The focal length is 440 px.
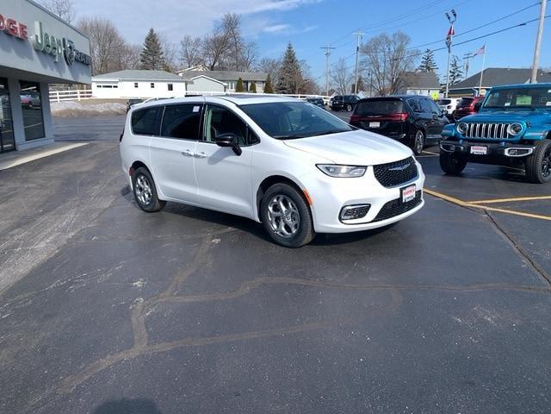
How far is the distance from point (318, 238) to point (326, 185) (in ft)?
3.46

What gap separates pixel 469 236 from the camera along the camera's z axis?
218 inches

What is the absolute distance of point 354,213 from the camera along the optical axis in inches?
186

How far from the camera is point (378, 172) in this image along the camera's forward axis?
4828mm

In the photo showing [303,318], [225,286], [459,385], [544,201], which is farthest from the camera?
[544,201]

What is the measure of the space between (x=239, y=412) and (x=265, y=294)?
1.54 m

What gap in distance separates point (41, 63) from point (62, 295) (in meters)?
11.5

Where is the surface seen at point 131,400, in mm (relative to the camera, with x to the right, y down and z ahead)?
(-902, 1209, 2746)

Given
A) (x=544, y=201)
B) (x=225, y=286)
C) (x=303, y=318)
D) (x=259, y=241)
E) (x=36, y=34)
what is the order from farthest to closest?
1. (x=36, y=34)
2. (x=544, y=201)
3. (x=259, y=241)
4. (x=225, y=286)
5. (x=303, y=318)

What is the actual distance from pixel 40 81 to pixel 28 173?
7.48 m

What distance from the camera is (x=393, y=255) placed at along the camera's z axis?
492cm

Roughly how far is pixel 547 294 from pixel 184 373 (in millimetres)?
3229

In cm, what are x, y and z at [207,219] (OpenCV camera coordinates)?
(-104, 19, 673)

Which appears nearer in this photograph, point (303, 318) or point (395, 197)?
point (303, 318)

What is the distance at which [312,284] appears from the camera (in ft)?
14.0

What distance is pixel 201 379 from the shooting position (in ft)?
9.59

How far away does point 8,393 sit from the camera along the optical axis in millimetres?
2865

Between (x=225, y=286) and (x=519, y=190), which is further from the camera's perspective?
(x=519, y=190)

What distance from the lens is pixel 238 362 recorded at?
309cm

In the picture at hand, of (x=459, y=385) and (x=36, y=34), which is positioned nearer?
(x=459, y=385)

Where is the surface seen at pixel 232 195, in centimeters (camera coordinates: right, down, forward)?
(-55, -15, 564)

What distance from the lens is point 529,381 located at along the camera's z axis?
2.78 m

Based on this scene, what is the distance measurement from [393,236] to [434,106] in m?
10.0
